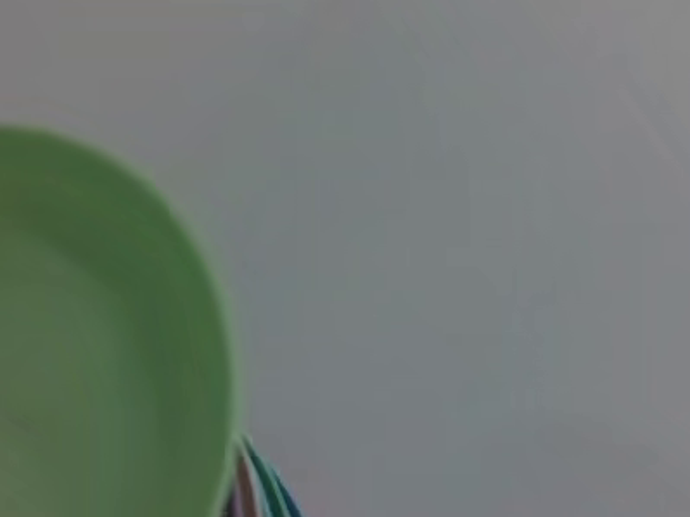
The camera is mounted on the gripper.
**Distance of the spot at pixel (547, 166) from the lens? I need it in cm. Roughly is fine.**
55 cm

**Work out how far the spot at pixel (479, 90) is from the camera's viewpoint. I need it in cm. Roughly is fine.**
56 cm

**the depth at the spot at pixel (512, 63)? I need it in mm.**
563 mm

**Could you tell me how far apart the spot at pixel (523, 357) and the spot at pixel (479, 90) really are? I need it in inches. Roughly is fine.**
6 in

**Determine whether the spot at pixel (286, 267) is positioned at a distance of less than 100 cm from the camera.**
yep

